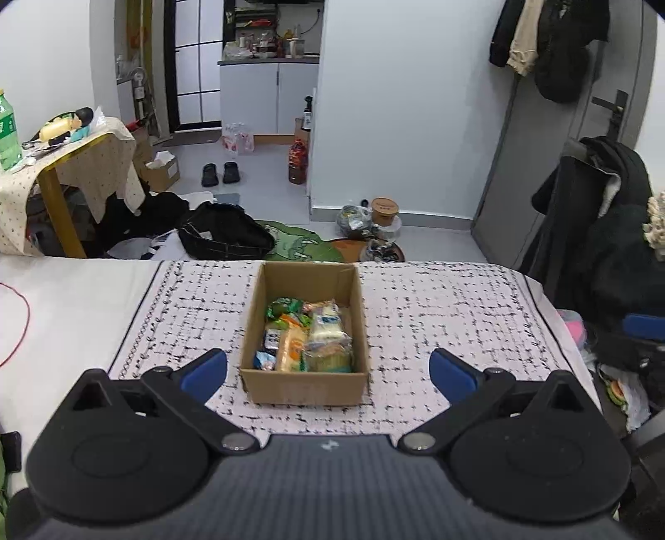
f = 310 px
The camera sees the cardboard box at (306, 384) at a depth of 0.353 meters.
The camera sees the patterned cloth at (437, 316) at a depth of 0.534 meters.
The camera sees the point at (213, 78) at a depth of 2.401 meters.
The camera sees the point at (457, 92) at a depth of 1.160 meters.
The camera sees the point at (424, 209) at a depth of 1.607 meters.
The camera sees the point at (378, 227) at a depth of 1.457 meters.
